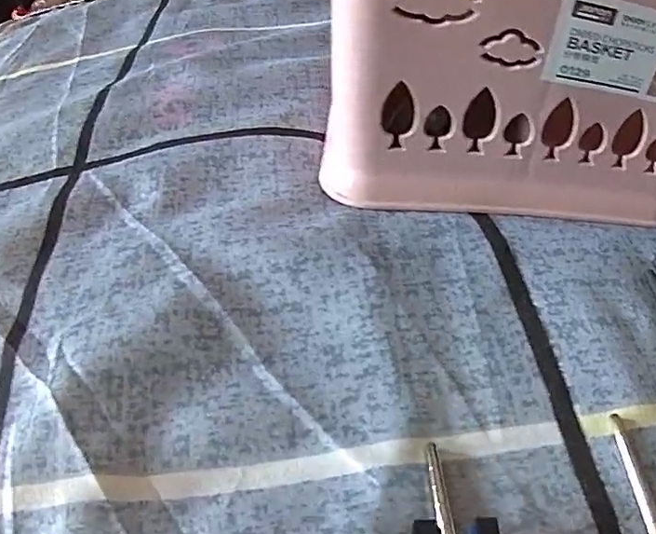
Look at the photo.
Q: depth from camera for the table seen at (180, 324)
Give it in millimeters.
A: Roughly 164 mm from the viewpoint.
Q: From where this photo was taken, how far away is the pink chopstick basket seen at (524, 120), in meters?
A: That's 0.185 m.
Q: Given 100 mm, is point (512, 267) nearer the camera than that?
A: no
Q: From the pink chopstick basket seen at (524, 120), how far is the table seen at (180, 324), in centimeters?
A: About 12.9 cm.
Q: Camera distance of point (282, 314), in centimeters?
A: It's roughly 16.7 cm from the lens.
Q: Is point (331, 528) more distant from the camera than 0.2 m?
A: no
